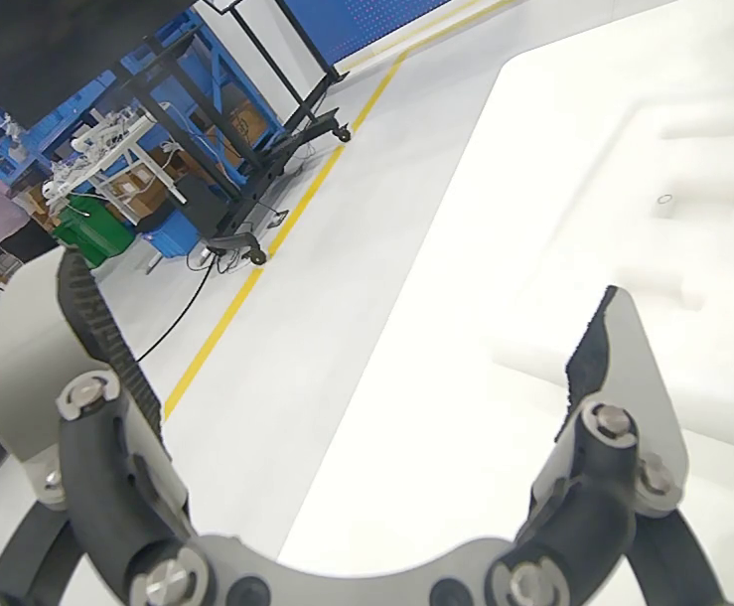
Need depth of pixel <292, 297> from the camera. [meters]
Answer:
1.946
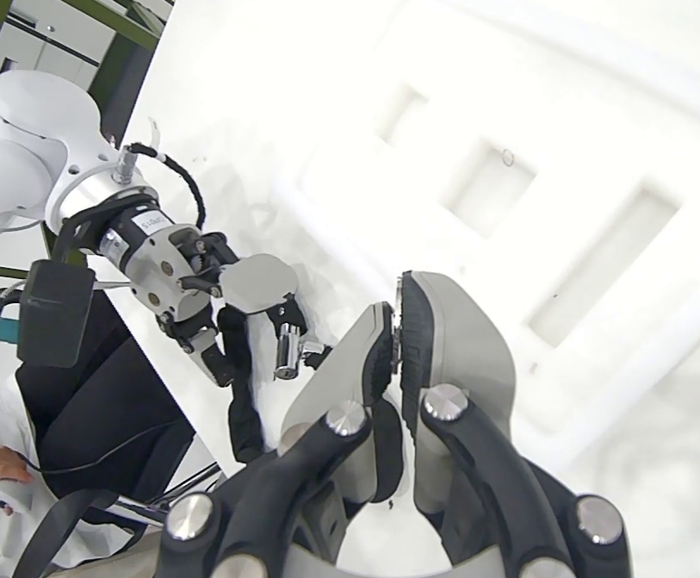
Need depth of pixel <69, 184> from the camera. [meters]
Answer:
0.323
